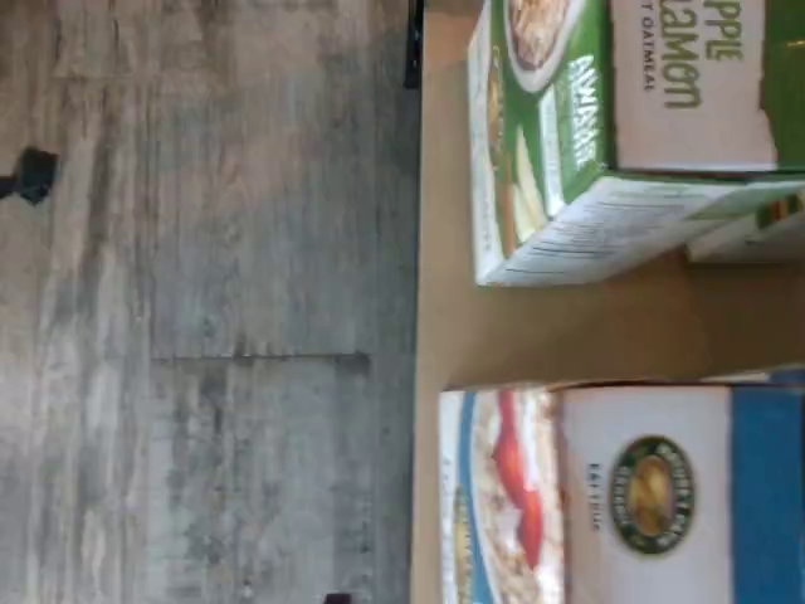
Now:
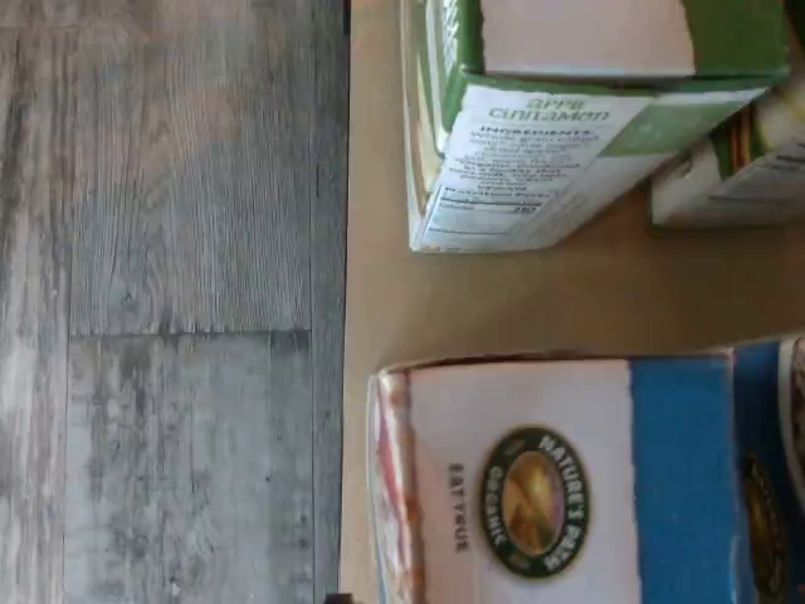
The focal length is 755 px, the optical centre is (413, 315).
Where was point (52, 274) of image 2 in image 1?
[137, 303]
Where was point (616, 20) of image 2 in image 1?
[714, 127]
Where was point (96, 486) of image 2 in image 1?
[176, 497]
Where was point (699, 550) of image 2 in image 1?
[781, 532]
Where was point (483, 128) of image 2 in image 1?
[599, 203]
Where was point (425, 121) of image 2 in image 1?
[529, 187]
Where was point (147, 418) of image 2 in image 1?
[224, 434]
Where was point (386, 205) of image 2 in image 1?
[454, 245]
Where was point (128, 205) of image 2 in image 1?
[207, 240]
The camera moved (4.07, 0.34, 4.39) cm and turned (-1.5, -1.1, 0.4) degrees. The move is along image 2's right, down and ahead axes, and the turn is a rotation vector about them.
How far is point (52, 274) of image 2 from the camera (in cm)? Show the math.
Same point in image 1: (137, 303)
Lens distortion: small
Without the rotation = (137, 303) rotated by (1.5, 1.1, -0.4) degrees = (153, 285)
Disparity in x = 153 - 52 = 101 px
Pixels from centre = 153 - 413 = -260 px
Depth = (focal length · move right - pixels from centre · move ahead) / disparity = (755 · 4.07 - (-260) · 4.39) / 101 = (3072.85 - (-1141.4)) / 101 = 4214.25 / 101 = 41.7 cm
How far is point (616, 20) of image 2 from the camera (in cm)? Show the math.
Same point in image 1: (714, 127)
Lens distortion: small
Without the rotation = (714, 127) rotated by (1.5, 1.1, -0.4) degrees = (732, 102)
Disparity in x = 732 - 616 = 116 px
Pixels from centre = 732 - 413 = 319 px
Depth = (focal length · move right - pixels from centre · move ahead) / disparity = (755 · 4.07 - 319 · 4.39) / 116 = (3072.85 - 1400.41) / 116 = 1672.44 / 116 = 14.4 cm
